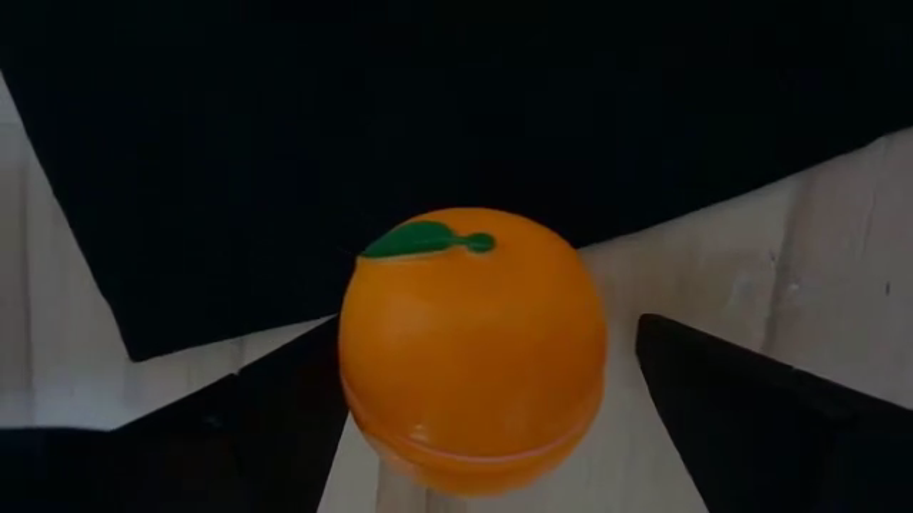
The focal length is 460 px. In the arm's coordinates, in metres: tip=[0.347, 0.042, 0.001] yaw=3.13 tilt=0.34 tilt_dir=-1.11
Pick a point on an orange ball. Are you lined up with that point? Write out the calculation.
Orange ball: pixel (474, 322)
Spot straight below the gripper: (501, 341)
Gap right in the image ≈ -0.002 m
Gap up in the image ≈ 0.009 m
Image right, in the arm's axes = (cos(yaw), sin(yaw)) = (cos(3.13), sin(3.13)) = (-1.000, 0.012)
Image up, in the arm's axes = (-sin(yaw), cos(yaw)) = (-0.012, -1.000)
Move = gap right × image right + gap up × image up = -0.002 × (-1.000, 0.012) + 0.009 × (-0.012, -1.000) = (0.002, -0.009) m
Target = tip + move = (0.347, 0.042) + (0.002, -0.009) = (0.349, 0.033) m
Distance to move = √(0.002² + (-0.009)²) = 0.009 m
Lined up (within 0.02 m)? 0.009 < 0.02, so yes
